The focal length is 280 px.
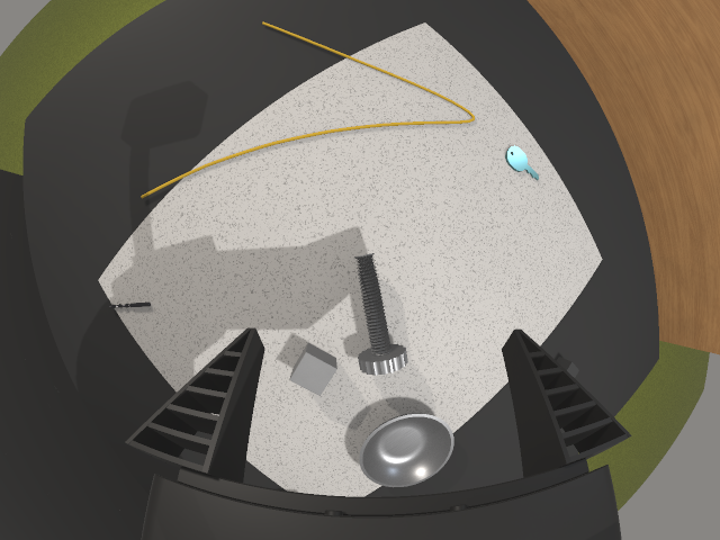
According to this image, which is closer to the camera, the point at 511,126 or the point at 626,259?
the point at 511,126

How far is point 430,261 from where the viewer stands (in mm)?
236

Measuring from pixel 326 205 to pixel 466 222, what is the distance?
12.3 centimetres

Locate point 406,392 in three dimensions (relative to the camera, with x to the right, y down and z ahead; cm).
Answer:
(4.2, 11.0, 23.8)

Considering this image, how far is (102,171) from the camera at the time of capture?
0.199 metres

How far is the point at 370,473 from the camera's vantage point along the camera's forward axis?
21.5cm

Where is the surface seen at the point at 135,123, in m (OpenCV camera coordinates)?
(-0.233, -0.152, 0.202)

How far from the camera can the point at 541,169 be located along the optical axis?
0.249 metres

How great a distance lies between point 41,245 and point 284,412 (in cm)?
36.2

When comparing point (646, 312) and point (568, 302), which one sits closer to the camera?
point (568, 302)

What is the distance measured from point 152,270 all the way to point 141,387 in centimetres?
12.4

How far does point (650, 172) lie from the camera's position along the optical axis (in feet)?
0.890

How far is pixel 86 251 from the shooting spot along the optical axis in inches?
7.84

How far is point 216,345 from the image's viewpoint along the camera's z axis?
21.8 centimetres

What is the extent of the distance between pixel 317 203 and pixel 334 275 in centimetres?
6.0

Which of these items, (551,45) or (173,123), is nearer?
(173,123)

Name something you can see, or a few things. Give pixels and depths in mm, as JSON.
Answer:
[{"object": "bowl", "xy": [406, 450], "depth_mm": 236}, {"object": "cube", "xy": [314, 369], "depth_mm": 201}, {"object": "bolt", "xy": [377, 325], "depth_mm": 207}, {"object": "key", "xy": [519, 161], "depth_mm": 242}]

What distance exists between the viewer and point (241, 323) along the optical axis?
8.66 inches
